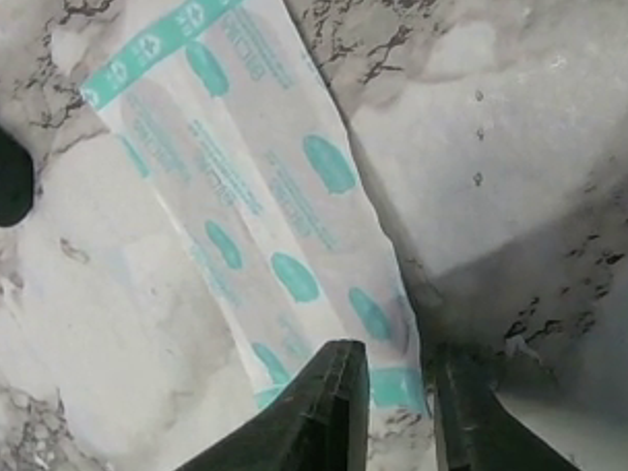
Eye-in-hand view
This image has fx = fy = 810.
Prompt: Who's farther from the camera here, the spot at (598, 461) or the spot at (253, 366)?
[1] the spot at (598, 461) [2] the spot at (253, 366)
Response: [2]

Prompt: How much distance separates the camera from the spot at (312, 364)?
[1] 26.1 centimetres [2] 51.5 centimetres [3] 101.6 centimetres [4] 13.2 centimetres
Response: [4]

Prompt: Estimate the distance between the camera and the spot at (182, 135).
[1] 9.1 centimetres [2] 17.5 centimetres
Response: [2]

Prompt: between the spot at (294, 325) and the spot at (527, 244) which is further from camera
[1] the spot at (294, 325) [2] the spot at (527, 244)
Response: [1]

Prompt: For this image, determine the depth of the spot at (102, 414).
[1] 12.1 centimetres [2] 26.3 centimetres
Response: [2]

